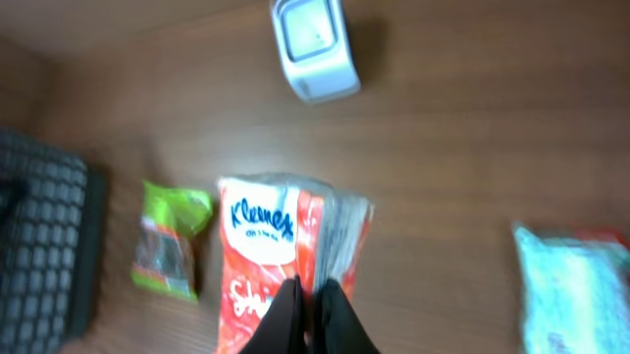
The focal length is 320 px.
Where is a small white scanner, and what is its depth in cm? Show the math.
Pixel: (309, 25)
Edge pixels: (280, 55), (347, 39)
Span in pixels = sqrt((347 - 280)**2 + (55 - 39)**2) = 69 px
True span ~ 9.1 cm
Depth = focal length * true span / span in pixels = 320 * 9.1 / 69 = 42.2 cm
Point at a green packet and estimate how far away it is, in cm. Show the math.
Pixel: (178, 207)
Edge pixels: (161, 292), (179, 189)
Span in pixels = sqrt((179 - 161)**2 + (292 - 189)**2) = 105 px
True span ~ 16.4 cm
Depth = focal length * true span / span in pixels = 320 * 16.4 / 105 = 50.0 cm
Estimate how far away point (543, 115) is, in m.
0.345
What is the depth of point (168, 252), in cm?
47.7
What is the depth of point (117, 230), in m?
0.577
